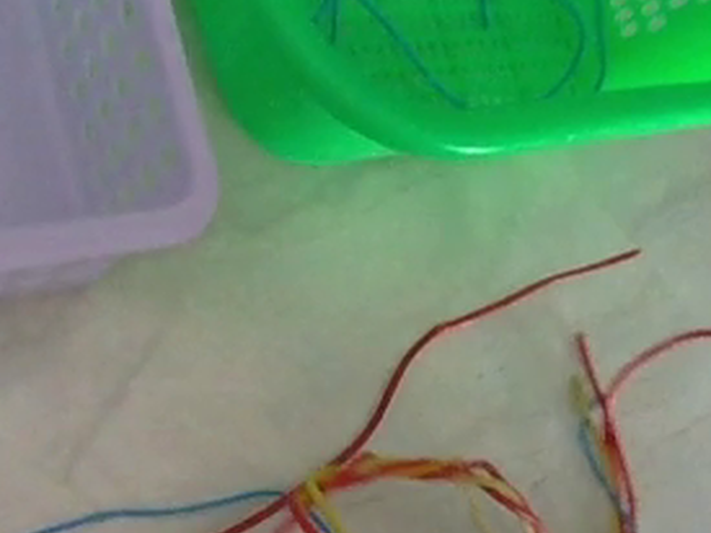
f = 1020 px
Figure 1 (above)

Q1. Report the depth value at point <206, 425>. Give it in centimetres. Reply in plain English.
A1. Close to 33.7 centimetres.

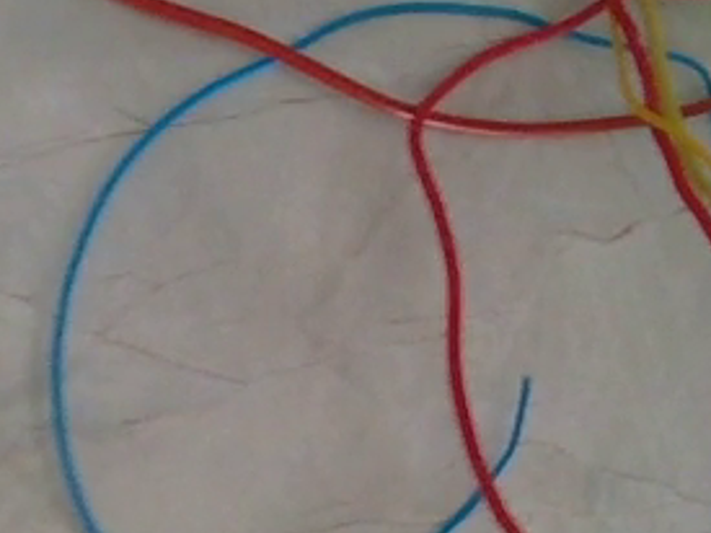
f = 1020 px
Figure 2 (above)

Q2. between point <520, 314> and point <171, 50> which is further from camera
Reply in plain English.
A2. Point <520, 314> is the more distant one.

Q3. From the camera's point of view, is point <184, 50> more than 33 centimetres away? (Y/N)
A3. N.

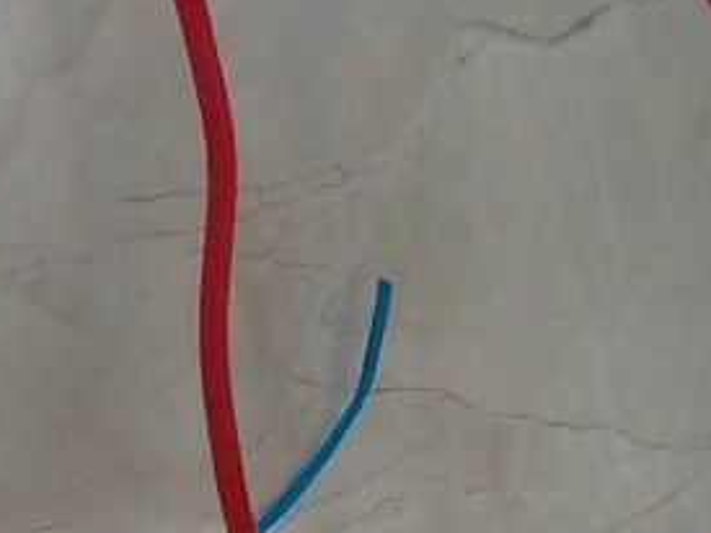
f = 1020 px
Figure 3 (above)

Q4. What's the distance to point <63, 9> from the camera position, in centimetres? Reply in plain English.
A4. Depth: 10.8 centimetres.

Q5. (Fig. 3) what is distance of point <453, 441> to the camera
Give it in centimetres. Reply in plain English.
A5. Depth: 14.9 centimetres.

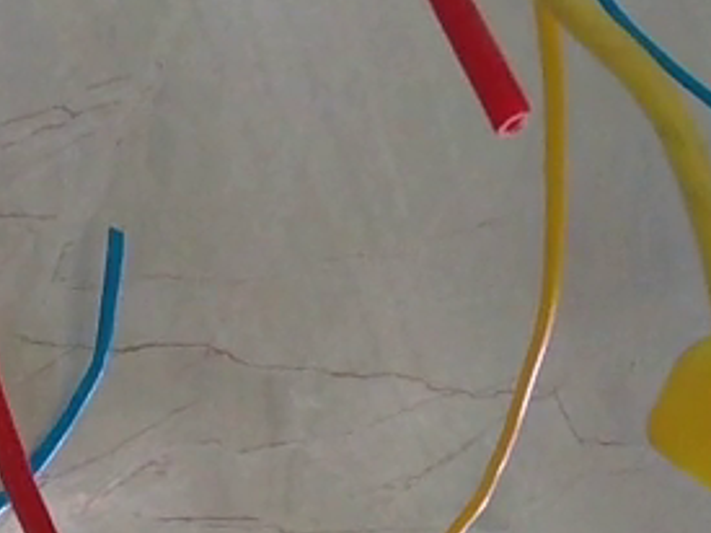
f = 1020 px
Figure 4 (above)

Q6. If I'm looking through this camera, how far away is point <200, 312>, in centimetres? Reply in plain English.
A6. Roughly 13.3 centimetres.

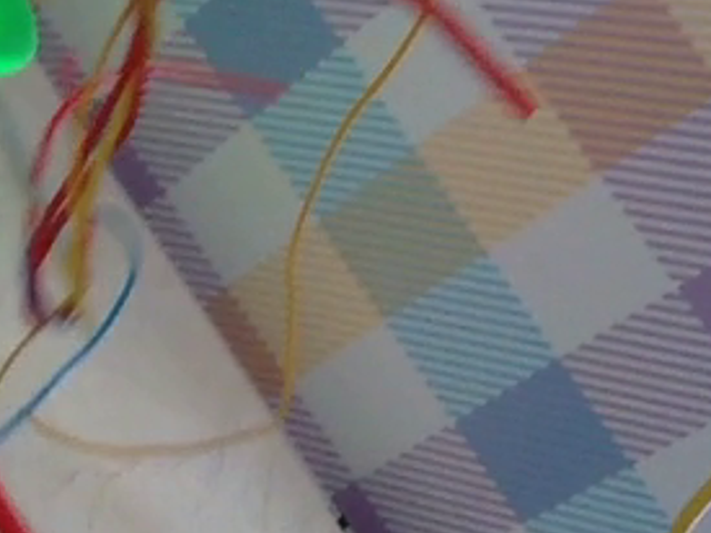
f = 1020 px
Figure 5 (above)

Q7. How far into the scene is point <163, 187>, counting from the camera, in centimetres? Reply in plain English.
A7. Approximately 77.6 centimetres.

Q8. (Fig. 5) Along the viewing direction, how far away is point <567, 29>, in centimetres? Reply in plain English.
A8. Somewhere near 68.3 centimetres.

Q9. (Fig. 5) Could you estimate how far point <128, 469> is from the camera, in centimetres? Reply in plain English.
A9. I'd estimate 51.2 centimetres.

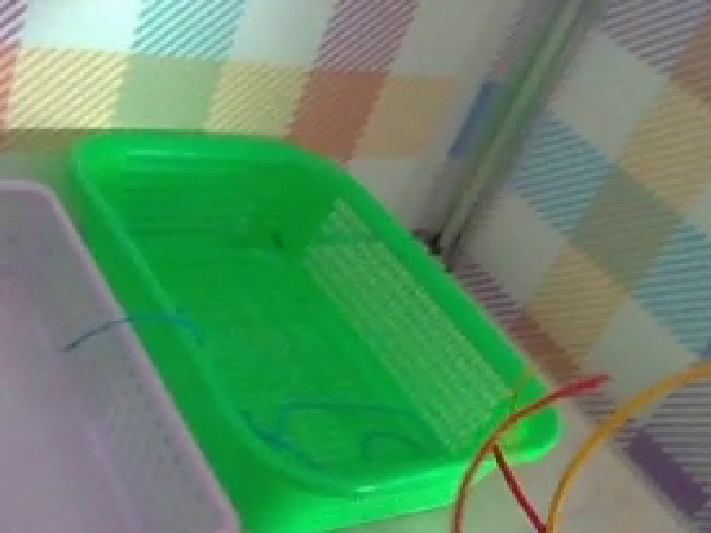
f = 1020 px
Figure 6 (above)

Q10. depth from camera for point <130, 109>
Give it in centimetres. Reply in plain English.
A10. 79.5 centimetres from the camera.

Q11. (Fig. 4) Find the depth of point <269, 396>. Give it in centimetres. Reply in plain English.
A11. I'd estimate 14.3 centimetres.

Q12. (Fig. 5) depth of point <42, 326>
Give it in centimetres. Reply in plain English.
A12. Looks like 52.4 centimetres.

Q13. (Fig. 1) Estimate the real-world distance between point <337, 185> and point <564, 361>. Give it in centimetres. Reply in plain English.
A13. Best guess: 12.0 centimetres.

